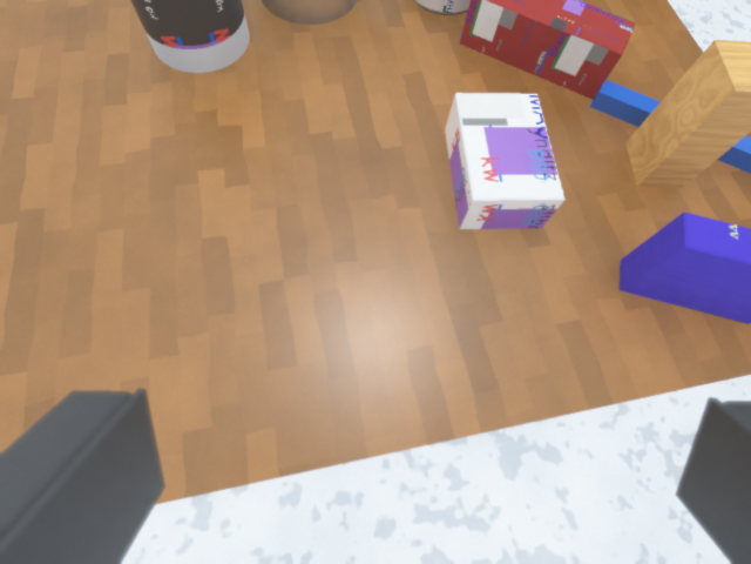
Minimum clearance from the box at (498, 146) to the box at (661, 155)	6 cm
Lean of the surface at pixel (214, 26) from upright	0°
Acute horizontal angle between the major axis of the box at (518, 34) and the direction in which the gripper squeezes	28°
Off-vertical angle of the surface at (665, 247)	0°
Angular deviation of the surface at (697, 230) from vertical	90°
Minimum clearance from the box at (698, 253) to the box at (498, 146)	4 cm
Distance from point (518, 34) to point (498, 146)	9 cm
